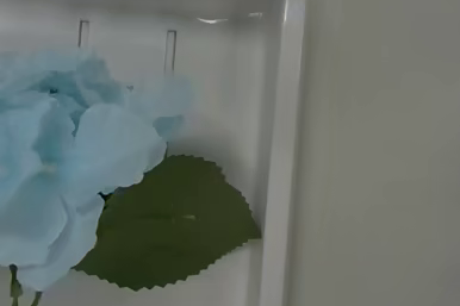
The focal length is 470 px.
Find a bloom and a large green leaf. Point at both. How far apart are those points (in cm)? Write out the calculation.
Bloom: at (62, 135), depth ≈ 16.0 cm
Large green leaf: at (181, 217), depth ≈ 25.9 cm
Offset in the image plane ≈ 4.4 cm
Depth offset = 25.9 − 16.0 = 9.9 cm
Distance = √(offset in the image plane² + depth offset²) = √(4.4² + 9.9²) = 10.8 cm
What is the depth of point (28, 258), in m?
0.149
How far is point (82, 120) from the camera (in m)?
0.165
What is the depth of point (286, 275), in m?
0.285
